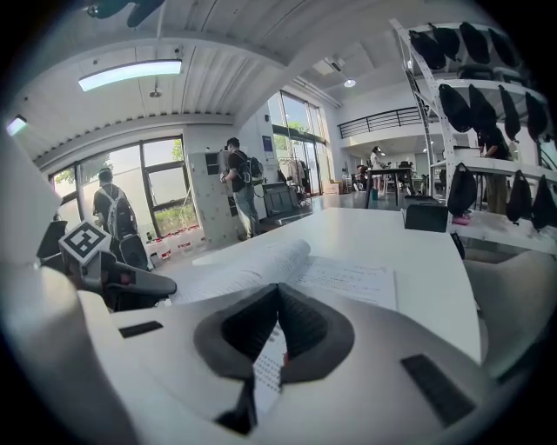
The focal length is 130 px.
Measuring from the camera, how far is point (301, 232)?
46.6 cm

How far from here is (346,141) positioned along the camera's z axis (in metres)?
4.693

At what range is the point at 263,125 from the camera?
3035 mm

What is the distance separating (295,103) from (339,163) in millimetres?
2857

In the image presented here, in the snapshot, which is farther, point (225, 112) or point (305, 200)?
point (305, 200)

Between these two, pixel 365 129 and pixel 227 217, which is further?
pixel 365 129

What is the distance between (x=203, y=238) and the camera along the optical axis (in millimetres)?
2377

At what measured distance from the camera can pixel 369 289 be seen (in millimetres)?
164

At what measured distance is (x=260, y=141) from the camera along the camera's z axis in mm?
3046

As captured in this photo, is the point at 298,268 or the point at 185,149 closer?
the point at 298,268

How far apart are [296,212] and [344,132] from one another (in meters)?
4.799

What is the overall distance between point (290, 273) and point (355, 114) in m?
6.644

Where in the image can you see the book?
(261, 265)

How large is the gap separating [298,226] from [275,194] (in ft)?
8.319

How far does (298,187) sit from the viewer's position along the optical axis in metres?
3.644

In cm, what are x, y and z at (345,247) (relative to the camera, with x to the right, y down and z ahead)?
(17.1, 6.9, 31.2)

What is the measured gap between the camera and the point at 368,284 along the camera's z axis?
17.4cm

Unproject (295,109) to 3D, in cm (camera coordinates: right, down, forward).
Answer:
(58.7, -399.5, 386.5)
